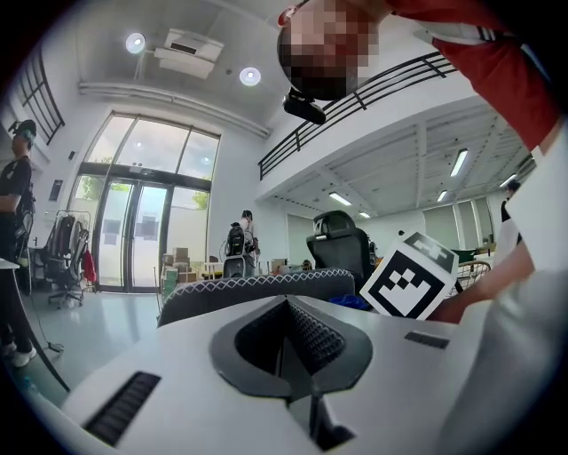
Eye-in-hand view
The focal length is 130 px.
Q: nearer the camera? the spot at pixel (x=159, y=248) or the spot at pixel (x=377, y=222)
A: The spot at pixel (x=159, y=248)
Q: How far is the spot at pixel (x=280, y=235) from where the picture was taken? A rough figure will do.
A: 4.3 m
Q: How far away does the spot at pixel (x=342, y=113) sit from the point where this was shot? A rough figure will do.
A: 2.0 m
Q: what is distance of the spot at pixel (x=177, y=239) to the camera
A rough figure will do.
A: 2.6 m
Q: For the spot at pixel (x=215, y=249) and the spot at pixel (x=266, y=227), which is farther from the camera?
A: The spot at pixel (x=266, y=227)
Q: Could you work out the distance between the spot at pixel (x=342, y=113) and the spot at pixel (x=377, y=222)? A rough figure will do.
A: 5.5 m
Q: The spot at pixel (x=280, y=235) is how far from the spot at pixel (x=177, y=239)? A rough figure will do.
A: 2.9 m
